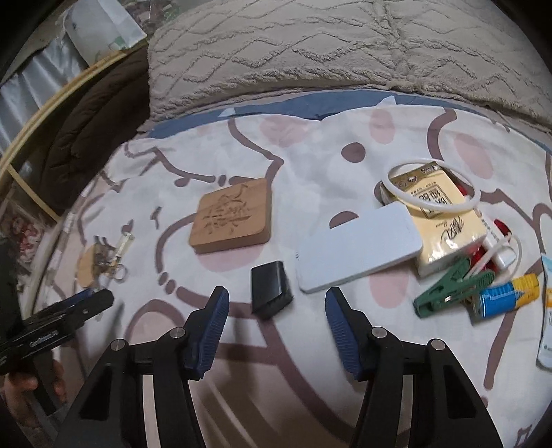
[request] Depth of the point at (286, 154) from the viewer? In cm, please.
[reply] 22.4 cm.
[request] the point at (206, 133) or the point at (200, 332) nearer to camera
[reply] The point at (200, 332).
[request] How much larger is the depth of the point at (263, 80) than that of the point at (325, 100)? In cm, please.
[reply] 10.8 cm.
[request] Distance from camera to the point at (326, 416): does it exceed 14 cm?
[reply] No.
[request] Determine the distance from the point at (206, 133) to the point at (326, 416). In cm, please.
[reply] 34.5 cm.
